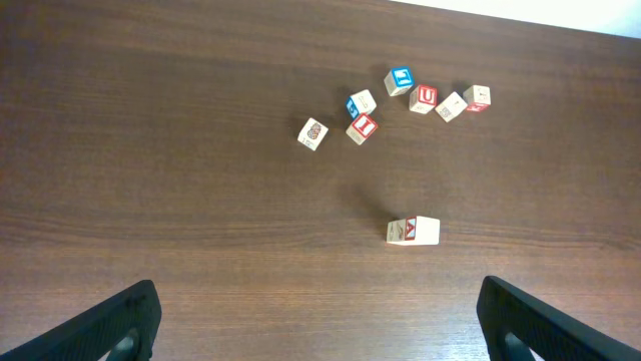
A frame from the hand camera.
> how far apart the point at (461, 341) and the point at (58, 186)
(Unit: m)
roughly 0.579 m
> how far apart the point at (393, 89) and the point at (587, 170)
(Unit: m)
roughly 0.384 m
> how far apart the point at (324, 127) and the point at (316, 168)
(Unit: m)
roughly 0.060 m
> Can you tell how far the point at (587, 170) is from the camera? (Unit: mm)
roughly 569 mm
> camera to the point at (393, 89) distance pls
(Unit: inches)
roughly 20.1 in
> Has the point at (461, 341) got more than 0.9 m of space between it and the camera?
no
